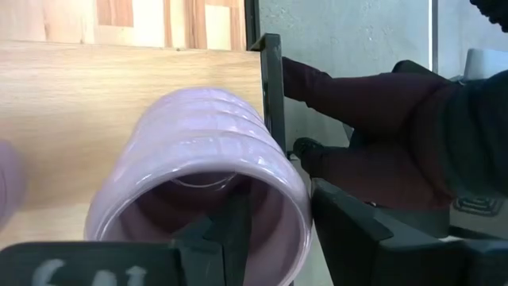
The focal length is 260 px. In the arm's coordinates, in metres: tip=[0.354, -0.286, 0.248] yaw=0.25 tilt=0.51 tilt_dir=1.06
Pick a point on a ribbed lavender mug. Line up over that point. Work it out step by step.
Ribbed lavender mug: pixel (202, 147)
Where the gripper would land: (280, 190)
Offset right in the image ≈ -0.035 m
Offset up in the image ≈ 0.018 m
Image right, in the arm's axes = (cos(yaw), sin(yaw)) = (cos(0.25), sin(0.25)) = (0.969, 0.247)
Image up, in the arm's axes = (-sin(yaw), cos(yaw)) = (-0.247, 0.969)
Move = offset right × image right + offset up × image up = -0.035 × (0.969, 0.247) + 0.018 × (-0.247, 0.969) = (-0.038, 0.009) m
Target = tip + move = (0.354, -0.286) + (-0.038, 0.009) = (0.316, -0.277) m
Length of the move = √((-0.038)² + 0.009²) = 0.039 m
Already lined up (within 0.02 m)? 0.039 ≥ 0.02, so no
